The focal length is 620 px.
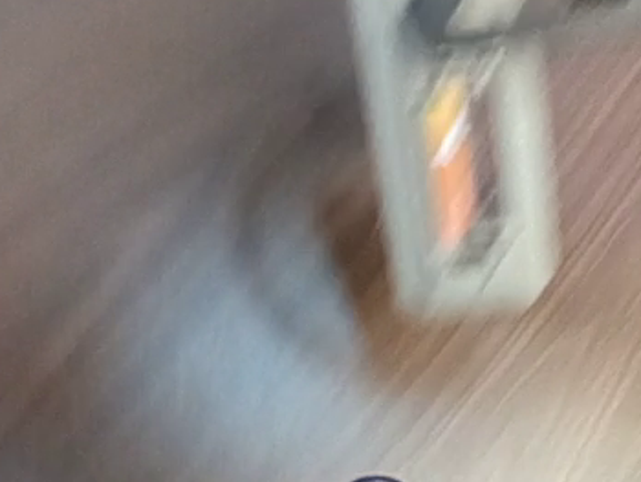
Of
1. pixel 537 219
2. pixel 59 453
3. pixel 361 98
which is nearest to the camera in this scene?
pixel 537 219

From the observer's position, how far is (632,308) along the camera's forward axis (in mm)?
290

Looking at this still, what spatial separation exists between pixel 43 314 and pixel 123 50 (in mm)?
159

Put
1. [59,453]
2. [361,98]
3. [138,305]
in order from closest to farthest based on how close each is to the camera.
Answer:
1. [59,453]
2. [138,305]
3. [361,98]

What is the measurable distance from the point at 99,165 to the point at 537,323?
23.2cm

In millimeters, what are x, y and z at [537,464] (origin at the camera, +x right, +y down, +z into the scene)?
(96, 102, 255)

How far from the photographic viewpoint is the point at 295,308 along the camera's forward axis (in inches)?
10.96

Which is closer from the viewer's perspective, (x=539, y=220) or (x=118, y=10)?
(x=539, y=220)

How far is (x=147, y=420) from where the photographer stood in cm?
25.1

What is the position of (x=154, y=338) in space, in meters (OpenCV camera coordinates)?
(-0.074, 0.044, 0.267)

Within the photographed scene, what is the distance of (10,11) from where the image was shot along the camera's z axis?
0.342 metres

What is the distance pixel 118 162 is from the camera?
30.2 cm

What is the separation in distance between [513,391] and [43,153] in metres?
0.263

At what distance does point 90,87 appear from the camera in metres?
0.321

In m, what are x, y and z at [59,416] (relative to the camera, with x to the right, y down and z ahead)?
(-0.114, 0.078, 0.248)

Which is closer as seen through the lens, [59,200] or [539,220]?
[539,220]

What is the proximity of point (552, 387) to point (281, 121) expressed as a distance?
191 mm

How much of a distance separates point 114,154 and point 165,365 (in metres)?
0.113

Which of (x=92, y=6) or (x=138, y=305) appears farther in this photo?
(x=92, y=6)

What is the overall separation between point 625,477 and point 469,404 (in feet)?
0.284

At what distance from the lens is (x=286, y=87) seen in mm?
331

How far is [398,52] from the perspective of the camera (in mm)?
164

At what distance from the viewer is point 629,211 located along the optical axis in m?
0.316
